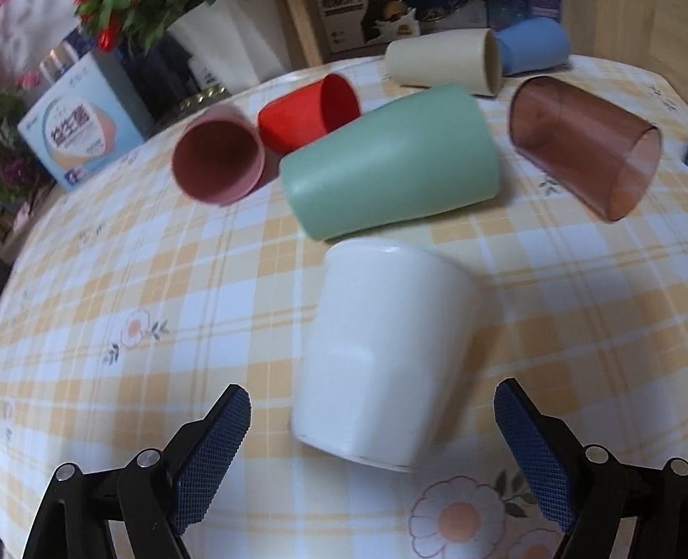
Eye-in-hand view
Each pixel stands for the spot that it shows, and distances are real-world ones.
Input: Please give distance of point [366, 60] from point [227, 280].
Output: About 336 mm.
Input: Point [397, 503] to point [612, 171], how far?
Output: Around 189 mm.
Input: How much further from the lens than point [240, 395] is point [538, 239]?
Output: Approximately 59 mm.
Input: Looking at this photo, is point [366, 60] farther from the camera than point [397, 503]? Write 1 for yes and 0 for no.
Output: 1
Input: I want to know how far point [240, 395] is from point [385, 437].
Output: About 50 mm apart.
